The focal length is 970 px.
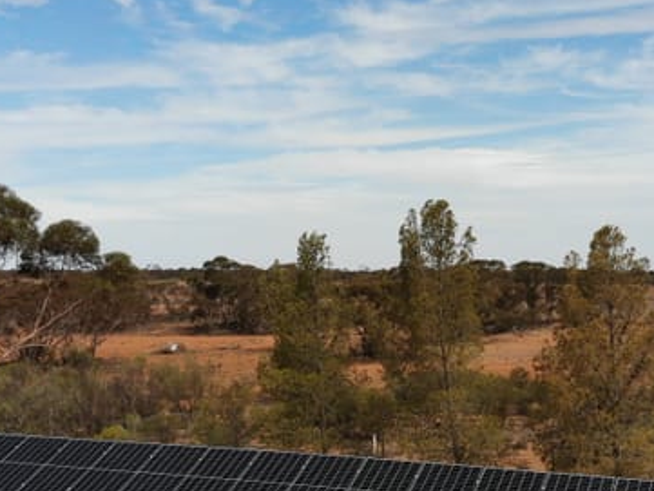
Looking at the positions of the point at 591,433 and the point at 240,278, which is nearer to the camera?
the point at 591,433

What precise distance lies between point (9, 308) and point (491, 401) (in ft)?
59.8

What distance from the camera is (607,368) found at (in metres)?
16.5

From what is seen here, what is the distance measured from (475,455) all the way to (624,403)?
116 inches

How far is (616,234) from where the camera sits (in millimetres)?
16485

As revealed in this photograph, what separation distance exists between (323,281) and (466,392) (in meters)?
3.72

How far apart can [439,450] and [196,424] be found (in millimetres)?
6487

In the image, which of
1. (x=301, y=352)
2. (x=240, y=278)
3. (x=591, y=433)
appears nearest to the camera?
(x=591, y=433)

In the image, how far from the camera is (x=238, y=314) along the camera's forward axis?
202 ft

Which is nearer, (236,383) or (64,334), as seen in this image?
(236,383)

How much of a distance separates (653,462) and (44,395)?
13.9 m

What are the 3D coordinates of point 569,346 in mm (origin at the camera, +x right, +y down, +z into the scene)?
(4209, 1766, 16643)

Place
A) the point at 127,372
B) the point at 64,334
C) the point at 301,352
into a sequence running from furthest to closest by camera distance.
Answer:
1. the point at 64,334
2. the point at 127,372
3. the point at 301,352

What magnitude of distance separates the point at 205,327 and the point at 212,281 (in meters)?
3.05

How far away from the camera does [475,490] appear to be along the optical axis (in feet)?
38.7

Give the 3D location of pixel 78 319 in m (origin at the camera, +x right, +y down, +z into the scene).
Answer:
(-9.83, 2.97, 38.64)

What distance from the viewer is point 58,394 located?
938 inches

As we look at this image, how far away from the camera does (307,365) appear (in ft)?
64.8

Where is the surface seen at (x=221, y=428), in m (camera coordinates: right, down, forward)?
(-2.34, 4.09, 21.61)

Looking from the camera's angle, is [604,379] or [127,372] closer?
[604,379]

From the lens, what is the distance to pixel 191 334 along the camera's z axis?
200ft

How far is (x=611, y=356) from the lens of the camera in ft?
53.9

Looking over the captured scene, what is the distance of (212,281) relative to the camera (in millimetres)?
63413
